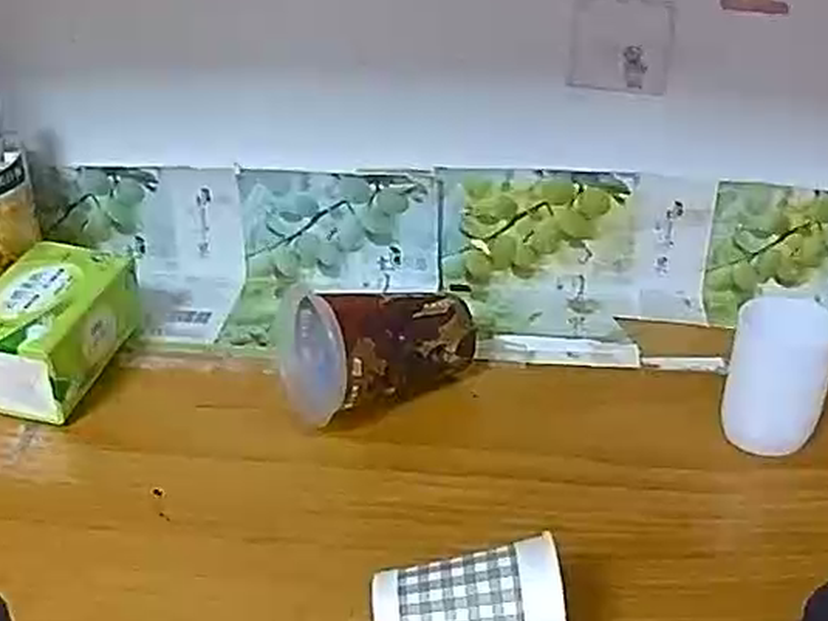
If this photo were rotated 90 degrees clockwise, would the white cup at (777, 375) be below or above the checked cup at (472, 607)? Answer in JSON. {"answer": "below"}
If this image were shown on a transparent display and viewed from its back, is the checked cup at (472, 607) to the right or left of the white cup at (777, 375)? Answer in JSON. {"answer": "right"}
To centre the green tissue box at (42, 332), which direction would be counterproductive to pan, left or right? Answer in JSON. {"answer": "right"}
